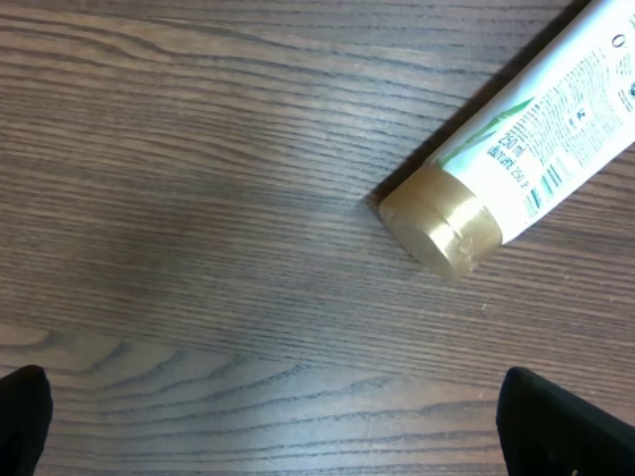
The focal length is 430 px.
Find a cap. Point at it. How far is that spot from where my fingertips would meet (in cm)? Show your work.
Where the fingertips would meet: at (263, 391), depth ≈ 9.5 cm
Cap: at (441, 222), depth ≈ 17.0 cm
Forward = object depth - fingertip depth = 17.0 - 9.5 = 7.5 cm
Right of the fingertips ≈ 7.0 cm
Down from the fingertips ≈ -4.0 cm
Total distance = sqrt(forward^2 + right^2 + down^2) = sqrt(7.5^2 + 7.0^2 + (-4.0)^2) = 11.0 cm
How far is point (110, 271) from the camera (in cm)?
22.6
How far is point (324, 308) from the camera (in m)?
0.226
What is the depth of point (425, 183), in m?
0.175
